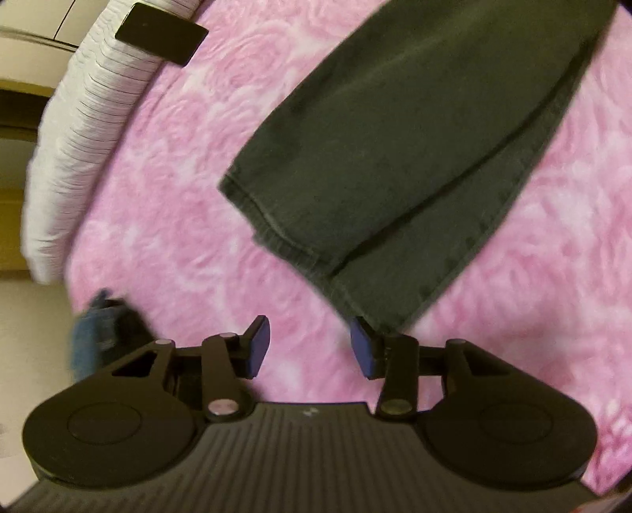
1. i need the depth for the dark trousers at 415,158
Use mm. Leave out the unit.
191
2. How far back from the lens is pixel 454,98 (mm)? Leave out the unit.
175
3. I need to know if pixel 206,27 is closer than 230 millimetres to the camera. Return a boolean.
false
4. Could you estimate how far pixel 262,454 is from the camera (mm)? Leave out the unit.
52
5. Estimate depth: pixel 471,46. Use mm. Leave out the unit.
161
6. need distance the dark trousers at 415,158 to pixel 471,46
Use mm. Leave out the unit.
114
